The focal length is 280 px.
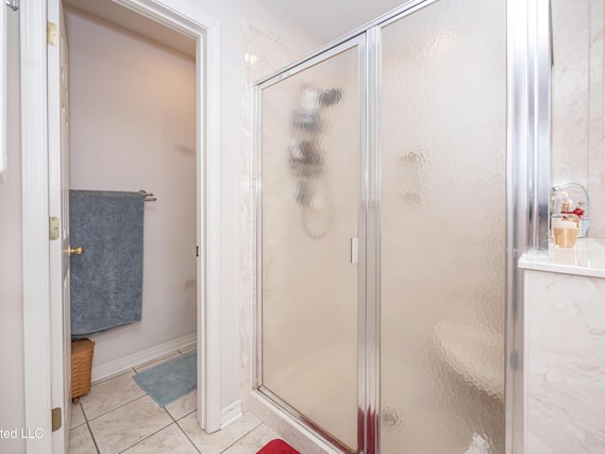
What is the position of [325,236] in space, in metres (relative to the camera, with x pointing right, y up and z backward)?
(0.11, -0.05, -1.37)

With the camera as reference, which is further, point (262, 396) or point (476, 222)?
point (262, 396)

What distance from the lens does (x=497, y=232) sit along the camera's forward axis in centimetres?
89

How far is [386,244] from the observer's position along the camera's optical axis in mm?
1143

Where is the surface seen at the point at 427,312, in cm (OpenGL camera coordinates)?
(45, -31, -104)

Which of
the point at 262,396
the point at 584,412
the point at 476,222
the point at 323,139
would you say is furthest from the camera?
the point at 262,396

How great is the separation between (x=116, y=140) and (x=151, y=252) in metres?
0.89

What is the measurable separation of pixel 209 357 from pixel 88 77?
2.06 metres

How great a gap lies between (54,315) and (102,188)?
1.18 meters

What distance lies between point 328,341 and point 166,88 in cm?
232

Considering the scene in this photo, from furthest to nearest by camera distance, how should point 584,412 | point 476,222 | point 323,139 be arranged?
point 323,139 > point 476,222 > point 584,412

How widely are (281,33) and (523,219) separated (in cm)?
178

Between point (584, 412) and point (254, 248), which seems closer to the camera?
point (584, 412)

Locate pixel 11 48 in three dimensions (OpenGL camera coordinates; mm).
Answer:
(-1043, 638, -950)

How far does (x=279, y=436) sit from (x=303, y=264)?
0.96 m

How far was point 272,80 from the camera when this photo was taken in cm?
158

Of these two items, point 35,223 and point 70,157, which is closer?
point 35,223

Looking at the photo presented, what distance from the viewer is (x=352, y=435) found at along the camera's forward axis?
1.28 m

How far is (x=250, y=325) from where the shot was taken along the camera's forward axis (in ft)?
5.59

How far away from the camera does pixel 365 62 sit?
1.19 metres

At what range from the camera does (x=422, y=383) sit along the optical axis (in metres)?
1.06

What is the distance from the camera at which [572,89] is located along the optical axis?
1414mm

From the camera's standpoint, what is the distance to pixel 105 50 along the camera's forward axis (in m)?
1.96
